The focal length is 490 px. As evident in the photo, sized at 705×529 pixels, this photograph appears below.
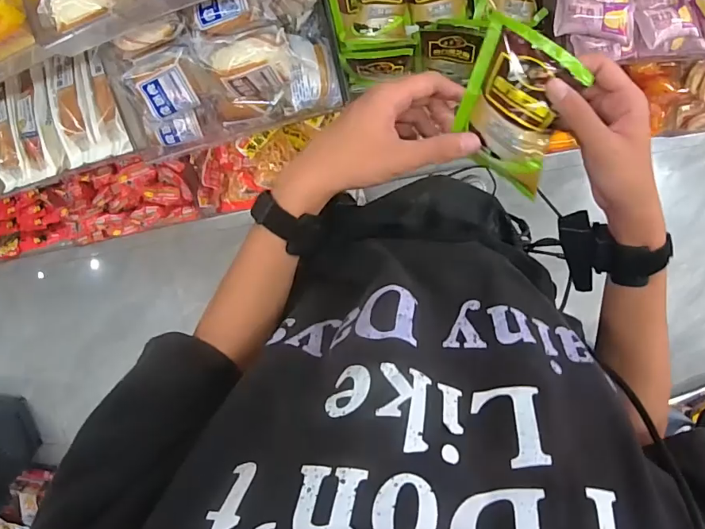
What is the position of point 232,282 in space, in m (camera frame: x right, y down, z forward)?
(-0.098, 0.015, 0.394)

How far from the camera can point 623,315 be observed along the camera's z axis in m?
0.372

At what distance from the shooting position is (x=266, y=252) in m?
0.383

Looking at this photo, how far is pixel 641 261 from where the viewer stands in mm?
346

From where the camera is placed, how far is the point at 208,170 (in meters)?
0.842

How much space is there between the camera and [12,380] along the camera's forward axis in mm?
1776

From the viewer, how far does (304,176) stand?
37.0cm

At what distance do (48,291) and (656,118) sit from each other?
205.4cm

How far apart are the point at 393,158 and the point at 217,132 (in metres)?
0.388

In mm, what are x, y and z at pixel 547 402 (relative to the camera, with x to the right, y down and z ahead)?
(106, 78, 247)

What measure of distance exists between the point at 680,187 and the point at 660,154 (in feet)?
0.458

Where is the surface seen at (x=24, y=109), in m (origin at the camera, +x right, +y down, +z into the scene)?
(-0.520, -0.230, 0.614)

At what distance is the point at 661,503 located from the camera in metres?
0.189

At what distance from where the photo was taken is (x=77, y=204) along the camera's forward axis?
819mm

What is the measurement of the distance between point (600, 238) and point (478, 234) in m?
0.193

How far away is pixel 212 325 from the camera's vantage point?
39.8 centimetres
